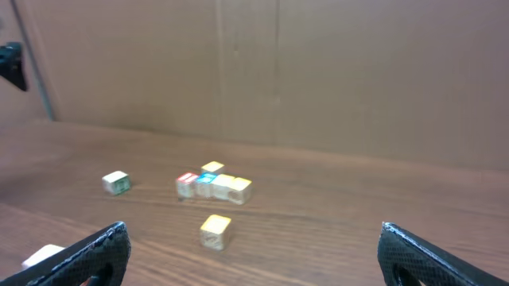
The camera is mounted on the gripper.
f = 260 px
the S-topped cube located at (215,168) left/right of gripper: left
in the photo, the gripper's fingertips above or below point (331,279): above
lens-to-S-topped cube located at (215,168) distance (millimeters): 488
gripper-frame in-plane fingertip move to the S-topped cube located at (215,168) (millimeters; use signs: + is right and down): -73, 176
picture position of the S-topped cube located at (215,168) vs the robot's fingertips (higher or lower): higher
